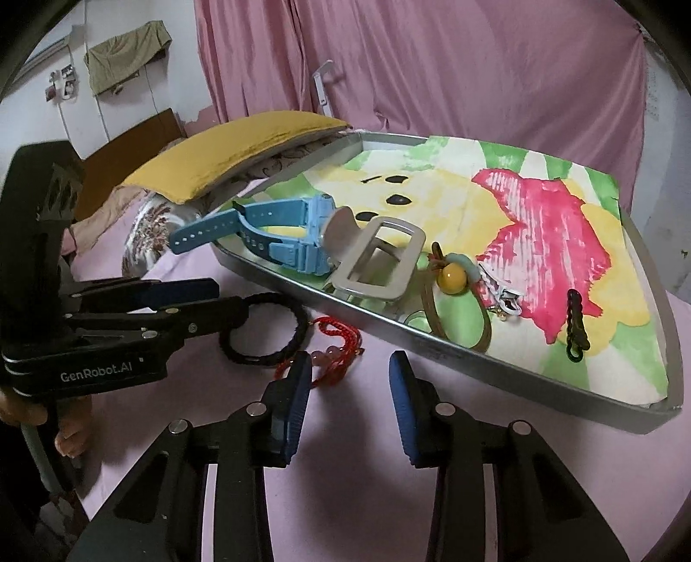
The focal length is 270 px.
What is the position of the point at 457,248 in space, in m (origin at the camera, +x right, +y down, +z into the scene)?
(0.079, -0.031, 0.178)

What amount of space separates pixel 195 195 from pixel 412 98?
1.05 m

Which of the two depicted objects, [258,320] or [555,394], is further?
[258,320]

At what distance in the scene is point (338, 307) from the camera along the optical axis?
0.416 feet

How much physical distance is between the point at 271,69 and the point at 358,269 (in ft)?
5.21

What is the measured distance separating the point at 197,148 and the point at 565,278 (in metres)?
0.70

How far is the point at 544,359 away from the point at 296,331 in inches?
5.58

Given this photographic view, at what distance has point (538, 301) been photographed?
5.38 inches

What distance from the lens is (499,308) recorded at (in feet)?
0.44

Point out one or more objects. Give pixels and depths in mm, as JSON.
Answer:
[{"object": "single yellow bead", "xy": [449, 275], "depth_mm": 143}, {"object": "pink cloth", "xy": [346, 476], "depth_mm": 97}]

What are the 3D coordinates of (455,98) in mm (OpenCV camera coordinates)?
(463, -820, 837)

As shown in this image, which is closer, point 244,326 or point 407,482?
point 407,482

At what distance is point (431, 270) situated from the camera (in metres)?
0.15

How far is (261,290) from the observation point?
176 millimetres

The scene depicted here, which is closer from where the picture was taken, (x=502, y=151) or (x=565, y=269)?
(x=565, y=269)

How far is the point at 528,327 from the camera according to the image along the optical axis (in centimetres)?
12.7

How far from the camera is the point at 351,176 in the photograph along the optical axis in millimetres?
275

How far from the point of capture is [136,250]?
454mm
